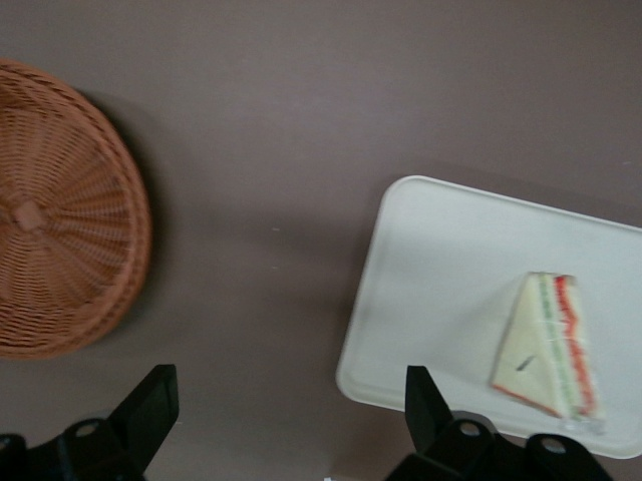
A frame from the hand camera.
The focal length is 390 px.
Depth of the reddish-brown wicker basket at (60, 221) from the viewer?
41.2 centimetres
Where along the depth axis is the sandwich at (546, 346), counting from the camera?
37.2 centimetres
Find the depth of the cream tray at (440, 271).
42.5 centimetres
depth from camera for the spot at pixel (376, 254)
42.4 centimetres
In this picture, how far from the camera is the spot at pixel (421, 273)?
42.7 centimetres
Distance of the reddish-brown wicker basket at (60, 221) relative to the cream tray at (440, 271)?
41.2 centimetres
How far off is the spot at pixel (583, 299) from whoever took this picture?
42.5 centimetres
How far is the spot at pixel (429, 357) from where the picture was taken?
44.8 centimetres
